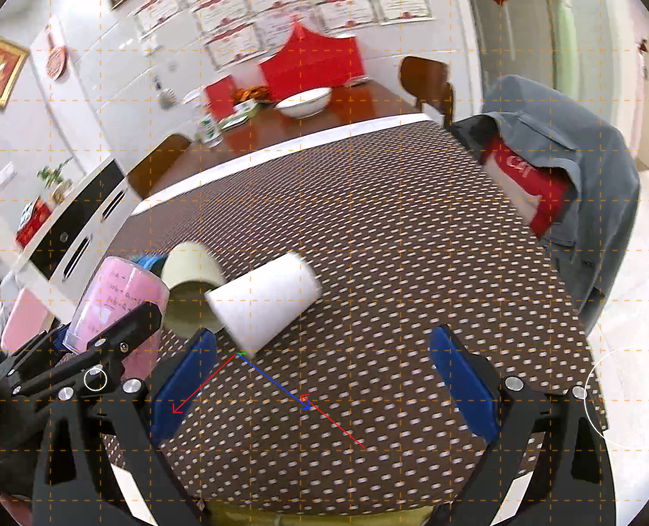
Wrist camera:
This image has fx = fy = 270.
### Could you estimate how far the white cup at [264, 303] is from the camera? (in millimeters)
219 mm

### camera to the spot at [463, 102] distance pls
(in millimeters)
1148 mm

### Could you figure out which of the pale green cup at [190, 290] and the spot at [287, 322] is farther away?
The pale green cup at [190, 290]

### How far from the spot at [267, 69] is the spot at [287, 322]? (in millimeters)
1079 mm

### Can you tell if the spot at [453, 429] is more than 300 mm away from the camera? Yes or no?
No

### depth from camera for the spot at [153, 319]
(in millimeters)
133 mm

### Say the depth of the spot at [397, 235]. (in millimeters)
300 mm

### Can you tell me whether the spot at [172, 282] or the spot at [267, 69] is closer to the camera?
The spot at [172, 282]

